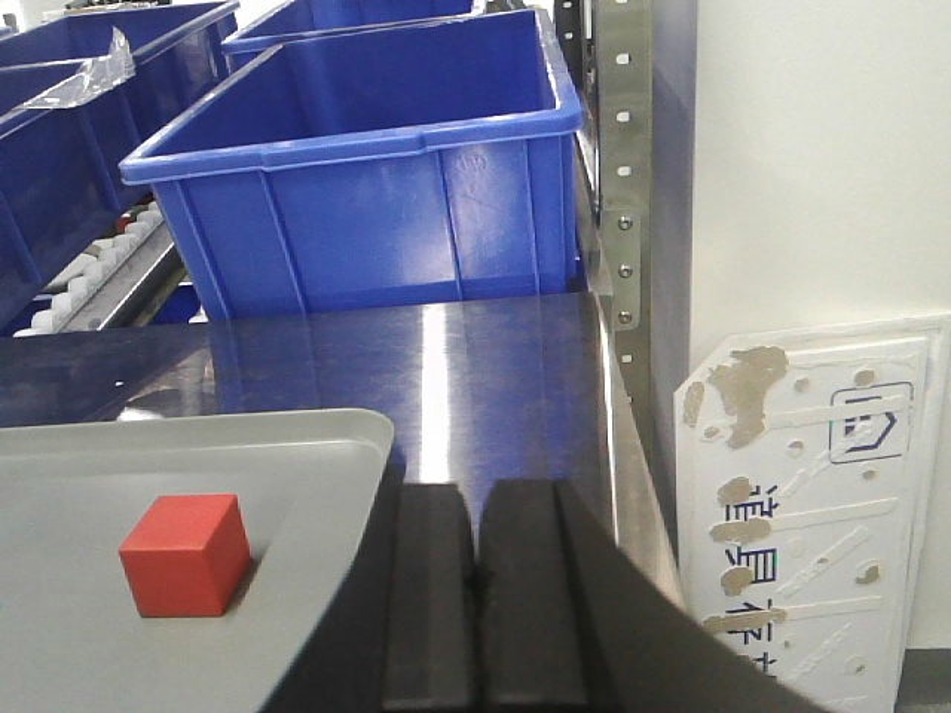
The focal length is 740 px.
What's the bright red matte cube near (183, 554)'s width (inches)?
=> 2.1
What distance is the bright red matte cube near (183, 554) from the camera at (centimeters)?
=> 30.7
